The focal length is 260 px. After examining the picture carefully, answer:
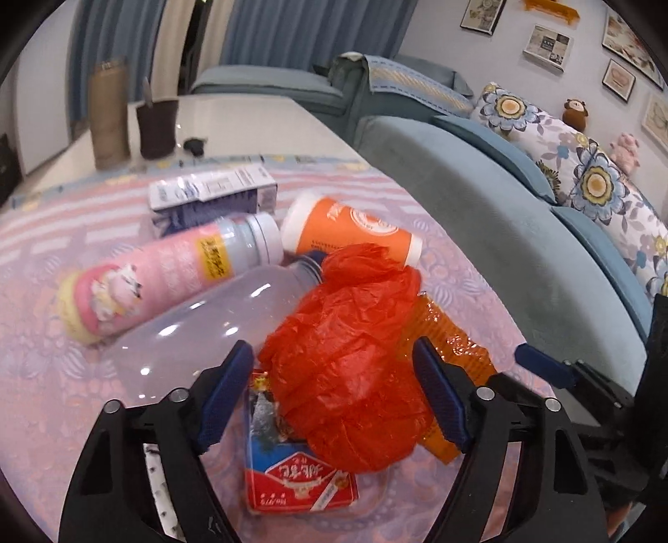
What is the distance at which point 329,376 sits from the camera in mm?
90

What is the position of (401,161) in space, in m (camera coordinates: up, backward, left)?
(0.396, -0.806, -0.231)

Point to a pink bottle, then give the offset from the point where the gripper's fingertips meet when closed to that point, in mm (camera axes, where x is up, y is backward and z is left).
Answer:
(146,283), offset (30, 7, 111)

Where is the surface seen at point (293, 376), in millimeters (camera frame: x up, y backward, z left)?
(-39, -95, 16)

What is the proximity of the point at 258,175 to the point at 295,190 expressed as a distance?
69 millimetres

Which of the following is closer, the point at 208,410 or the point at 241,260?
the point at 208,410

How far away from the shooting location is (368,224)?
0.706 ft

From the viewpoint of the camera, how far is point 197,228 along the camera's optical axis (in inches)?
5.87

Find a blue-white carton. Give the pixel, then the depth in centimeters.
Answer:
[209, 196], 21.8 centimeters

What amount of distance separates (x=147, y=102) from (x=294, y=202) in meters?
0.301

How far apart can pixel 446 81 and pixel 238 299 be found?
1918mm

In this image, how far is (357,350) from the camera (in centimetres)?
9.5

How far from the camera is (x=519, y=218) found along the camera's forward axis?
51.5 centimetres

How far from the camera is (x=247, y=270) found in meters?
0.157

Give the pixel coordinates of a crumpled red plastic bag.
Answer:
(347, 368)

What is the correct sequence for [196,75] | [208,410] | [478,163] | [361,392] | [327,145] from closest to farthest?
1. [208,410]
2. [361,392]
3. [327,145]
4. [478,163]
5. [196,75]

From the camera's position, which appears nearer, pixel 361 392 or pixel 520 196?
pixel 361 392

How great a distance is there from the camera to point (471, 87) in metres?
1.207

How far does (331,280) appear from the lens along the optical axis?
0.115 metres

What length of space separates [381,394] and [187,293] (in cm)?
12.1

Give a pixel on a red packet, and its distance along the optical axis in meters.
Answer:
(301,485), 0.103 meters

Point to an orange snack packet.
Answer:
(451,347)

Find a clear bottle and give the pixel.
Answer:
(209, 326)
